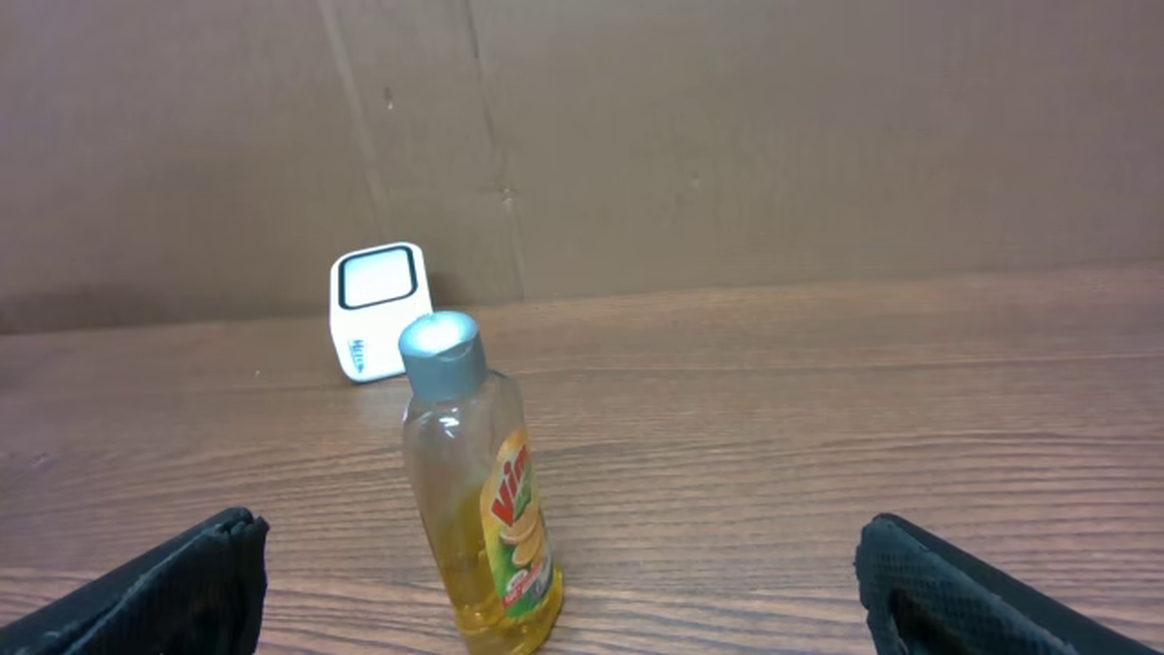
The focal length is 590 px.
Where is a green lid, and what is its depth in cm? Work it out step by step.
Location: (442, 352)
Endpoints: (431, 313), (454, 397)
Apparent span = sqrt((454 - 431)**2 + (397 - 313)**2) = 87 px
Actual span ~ 3.3 cm
Distance from the camera = focal length * actual span / apparent span = 590 * 3.3 / 87 = 22.4 cm
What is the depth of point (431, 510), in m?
0.241
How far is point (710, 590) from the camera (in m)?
0.291
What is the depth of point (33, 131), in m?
0.676
